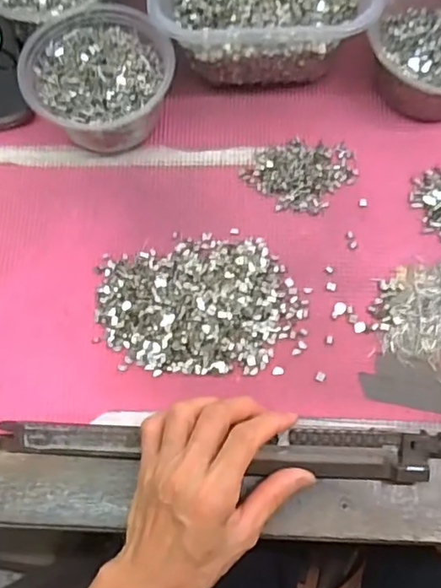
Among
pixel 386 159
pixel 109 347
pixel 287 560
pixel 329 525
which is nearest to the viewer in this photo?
pixel 329 525

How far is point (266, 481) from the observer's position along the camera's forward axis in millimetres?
361

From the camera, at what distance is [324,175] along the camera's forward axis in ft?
1.52

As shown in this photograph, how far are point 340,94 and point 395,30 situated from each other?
6.4 centimetres

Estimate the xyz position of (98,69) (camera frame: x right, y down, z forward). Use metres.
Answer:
(-0.093, -0.171, 0.459)

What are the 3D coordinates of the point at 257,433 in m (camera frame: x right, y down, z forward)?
(0.022, 0.084, 0.339)

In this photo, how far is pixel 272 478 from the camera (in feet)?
1.19

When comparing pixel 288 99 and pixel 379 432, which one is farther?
pixel 288 99

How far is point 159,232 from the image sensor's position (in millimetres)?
454

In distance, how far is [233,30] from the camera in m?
0.47

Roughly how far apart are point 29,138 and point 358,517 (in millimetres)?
394

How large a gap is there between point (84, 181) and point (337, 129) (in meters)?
0.21

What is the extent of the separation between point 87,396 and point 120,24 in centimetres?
29.3

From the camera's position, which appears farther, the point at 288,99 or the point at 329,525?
the point at 288,99

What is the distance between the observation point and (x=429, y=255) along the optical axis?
1.424ft

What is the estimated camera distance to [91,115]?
17.27 inches

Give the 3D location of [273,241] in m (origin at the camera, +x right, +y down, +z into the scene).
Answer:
(0.041, -0.040, 0.445)

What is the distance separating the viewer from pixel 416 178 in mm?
460

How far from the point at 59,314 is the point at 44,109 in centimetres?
15.1

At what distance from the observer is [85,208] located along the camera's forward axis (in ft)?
1.53

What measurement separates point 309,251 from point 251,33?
0.583 ft

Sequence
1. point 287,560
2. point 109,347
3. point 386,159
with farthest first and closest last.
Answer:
point 287,560 > point 386,159 > point 109,347

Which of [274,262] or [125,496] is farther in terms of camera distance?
[274,262]
